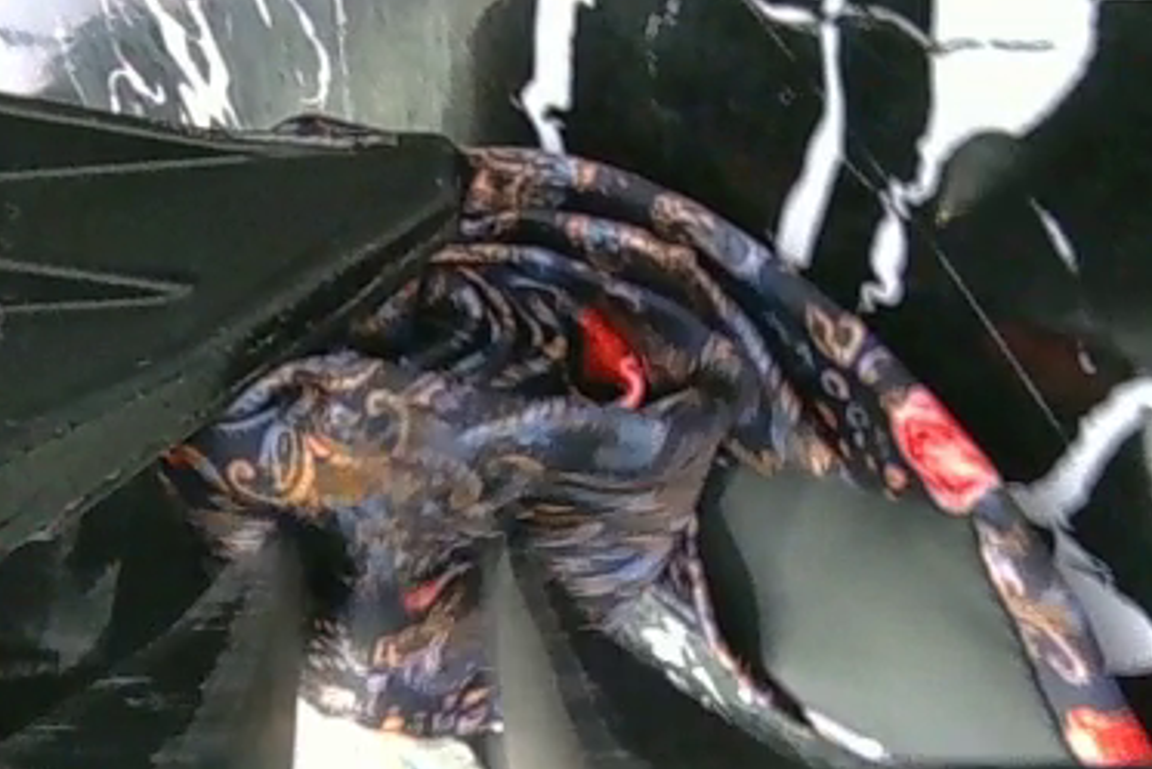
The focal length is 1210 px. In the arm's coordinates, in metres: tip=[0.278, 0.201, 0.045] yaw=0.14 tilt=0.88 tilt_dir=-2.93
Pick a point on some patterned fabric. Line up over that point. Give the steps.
Patterned fabric: pixel (600, 338)
Spot straight below the gripper: (629, 388)
Gap right in the image ≈ 0.004 m
Gap up in the image ≈ 0.024 m
Image right, in the arm's axes = (cos(yaw), sin(yaw)) = (cos(0.14), sin(0.14)) = (0.990, 0.140)
Image up, in the arm's axes = (-sin(yaw), cos(yaw)) = (-0.140, 0.990)
Move = gap right * image right + gap up * image up = 0.004 * (0.990, 0.140) + 0.024 * (-0.140, 0.990) = (0.001, 0.024) m
Target = tip + move = (0.278, 0.201) + (0.001, 0.024) = (0.279, 0.225) m
Distance to move = sqrt(0.001^2 + 0.024^2) = 0.024 m
Already lined up (within 0.02 m)? 0.024 >= 0.02, so no
